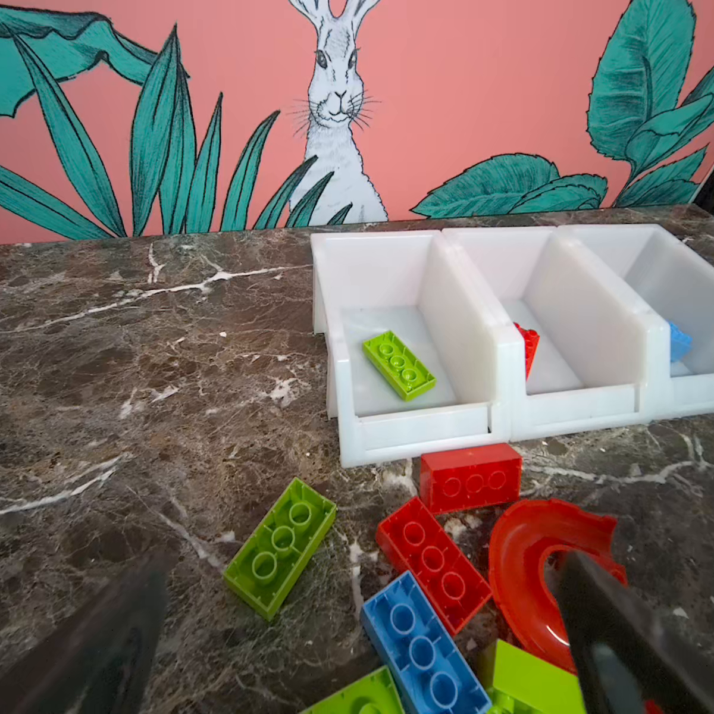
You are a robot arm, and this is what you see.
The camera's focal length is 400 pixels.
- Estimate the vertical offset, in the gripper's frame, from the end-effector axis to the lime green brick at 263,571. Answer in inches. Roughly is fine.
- Down: 5 in.
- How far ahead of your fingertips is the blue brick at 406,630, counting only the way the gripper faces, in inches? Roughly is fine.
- Roughly 2 in.
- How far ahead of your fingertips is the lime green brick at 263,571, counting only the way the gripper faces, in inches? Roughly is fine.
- Roughly 3 in.
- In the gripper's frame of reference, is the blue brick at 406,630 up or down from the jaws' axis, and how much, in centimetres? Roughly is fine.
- Down: 12 cm.
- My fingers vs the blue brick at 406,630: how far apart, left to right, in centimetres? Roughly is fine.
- Right: 3 cm.
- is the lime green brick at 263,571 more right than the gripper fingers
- No.
